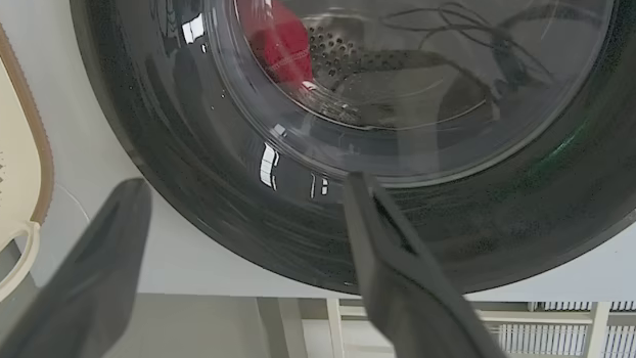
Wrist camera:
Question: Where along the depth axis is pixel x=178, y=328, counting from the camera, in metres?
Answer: It's roughly 1.000m from the lens.

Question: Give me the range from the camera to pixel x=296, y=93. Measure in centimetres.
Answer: About 44.8cm.

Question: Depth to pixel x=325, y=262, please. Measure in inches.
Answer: Pixel x=325, y=262 sits about 16.7in away.

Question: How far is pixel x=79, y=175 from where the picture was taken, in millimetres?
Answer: Approximately 462mm.

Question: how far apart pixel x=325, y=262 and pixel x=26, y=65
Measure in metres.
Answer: Best guess: 0.308m.

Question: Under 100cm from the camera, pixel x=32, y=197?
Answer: yes

